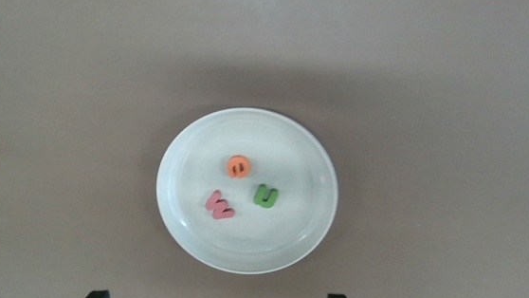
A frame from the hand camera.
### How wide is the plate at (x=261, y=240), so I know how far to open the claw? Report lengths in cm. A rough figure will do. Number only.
20

